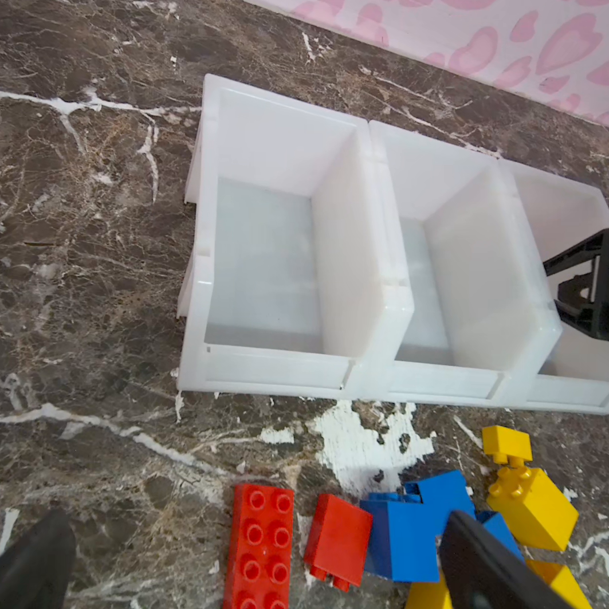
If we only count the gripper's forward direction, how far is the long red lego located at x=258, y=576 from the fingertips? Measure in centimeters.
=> 6.4 cm
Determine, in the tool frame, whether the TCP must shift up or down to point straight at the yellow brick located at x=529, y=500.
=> down
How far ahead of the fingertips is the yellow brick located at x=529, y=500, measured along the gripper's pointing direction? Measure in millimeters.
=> 119 mm
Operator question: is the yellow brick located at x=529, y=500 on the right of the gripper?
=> yes
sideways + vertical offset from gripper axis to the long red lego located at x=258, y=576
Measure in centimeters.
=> right 0.4 cm, down 12.3 cm
